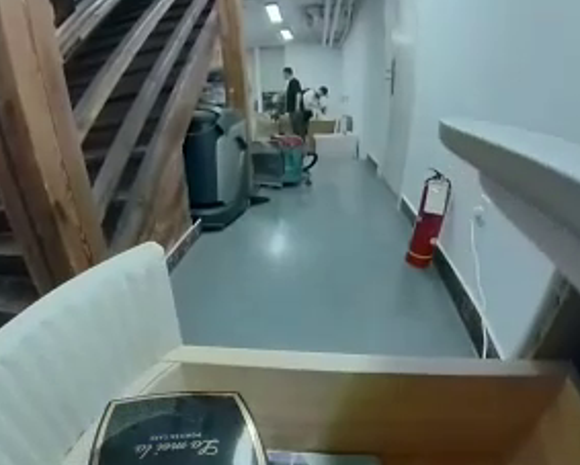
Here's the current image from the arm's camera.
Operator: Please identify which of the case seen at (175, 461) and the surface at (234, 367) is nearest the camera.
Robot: the case seen at (175, 461)
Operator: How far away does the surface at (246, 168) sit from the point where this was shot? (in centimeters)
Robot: approx. 236.6 centimeters
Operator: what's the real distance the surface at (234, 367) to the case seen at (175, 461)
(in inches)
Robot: approx. 3.9 inches
